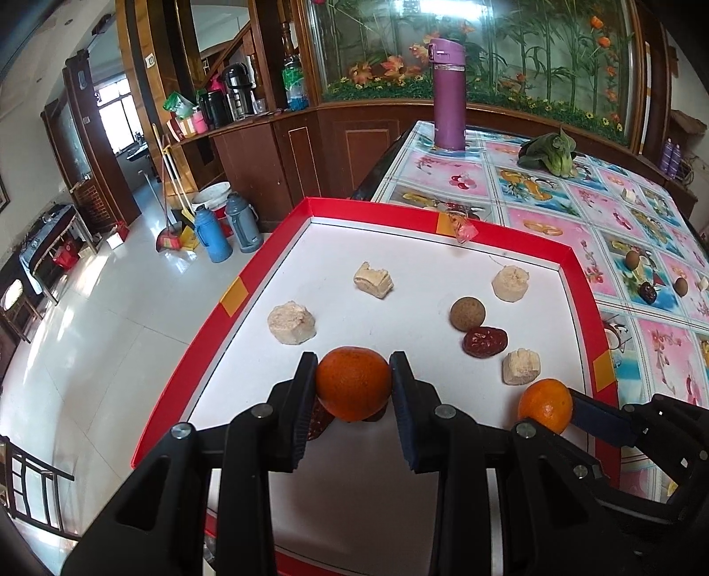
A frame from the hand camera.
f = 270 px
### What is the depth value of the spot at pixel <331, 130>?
Roughly 124.3 cm.

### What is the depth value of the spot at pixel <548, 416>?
Roughly 9.5 cm.

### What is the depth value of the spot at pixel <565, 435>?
Roughly 10.8 cm.

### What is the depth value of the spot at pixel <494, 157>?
Roughly 41.1 cm.

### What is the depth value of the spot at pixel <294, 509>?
Roughly 10.4 cm.

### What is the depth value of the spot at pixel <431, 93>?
Roughly 100.2 cm.

